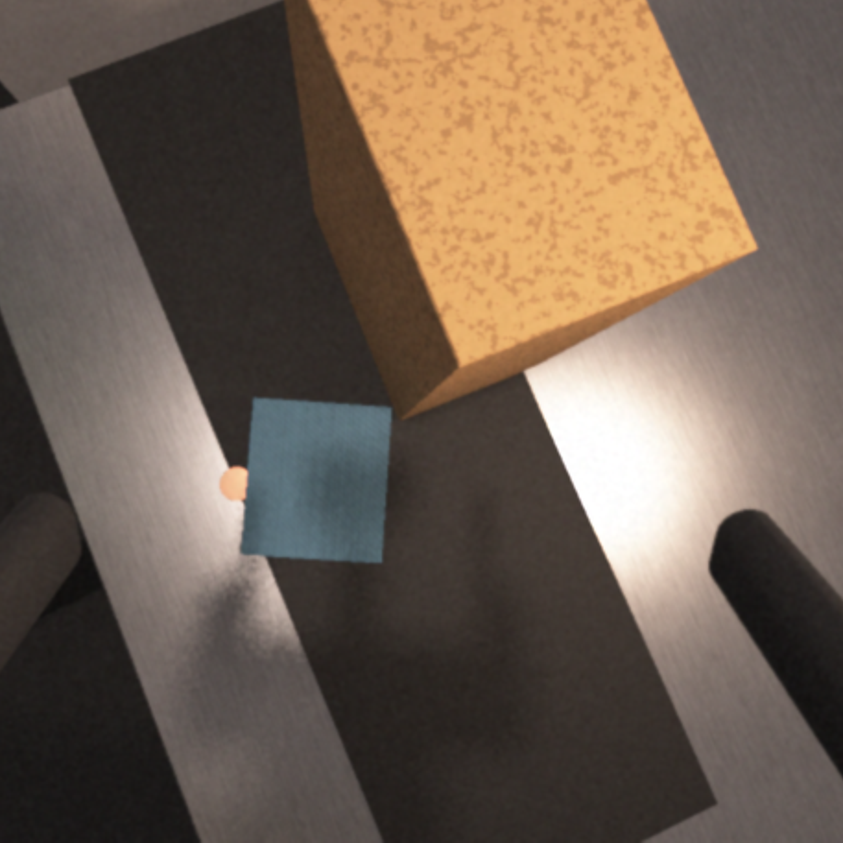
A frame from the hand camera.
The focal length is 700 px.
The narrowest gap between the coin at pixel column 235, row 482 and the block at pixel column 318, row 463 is 6 millimeters.
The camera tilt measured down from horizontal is 83°.
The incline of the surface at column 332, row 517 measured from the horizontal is 0°.
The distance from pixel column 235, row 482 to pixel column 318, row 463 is 96 millimeters.
